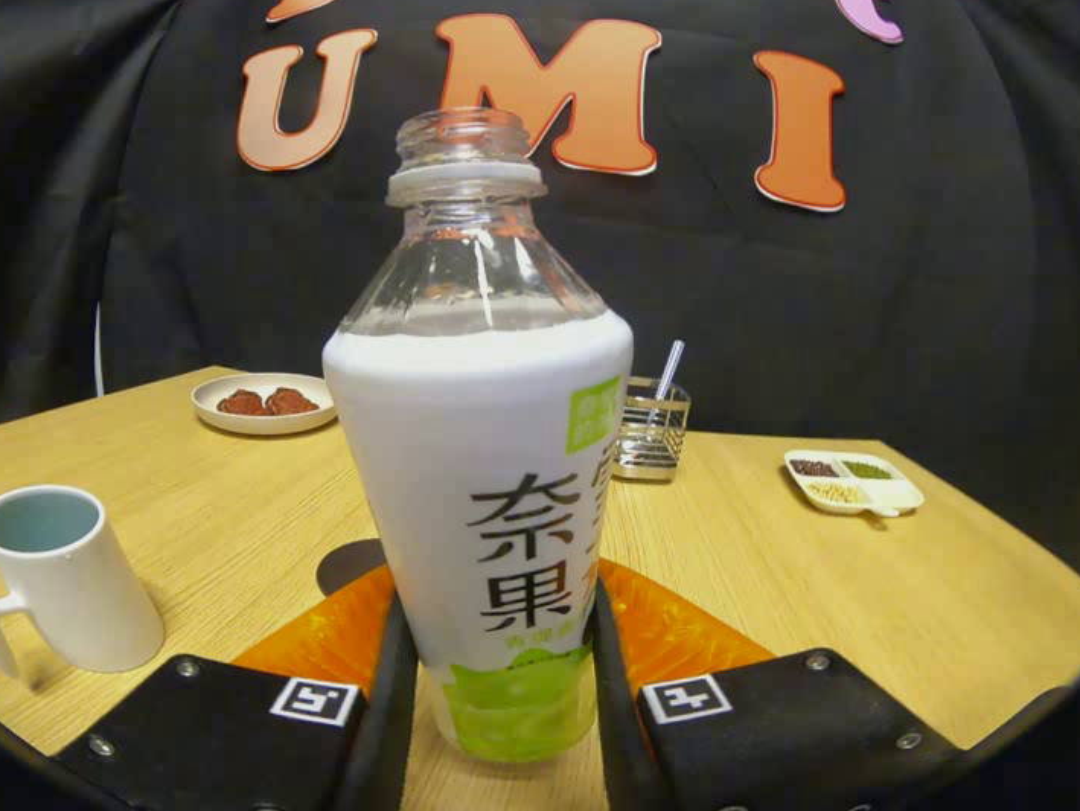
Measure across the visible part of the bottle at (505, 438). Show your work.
Physical size ≈ 4.8 cm
Edge pixels: (338, 417), (615, 452)
Apparent size = √((615 − 338)² + (452 − 417)²) = 279 px
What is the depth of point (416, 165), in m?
0.083
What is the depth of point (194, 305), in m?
0.782
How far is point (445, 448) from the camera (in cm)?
7.5
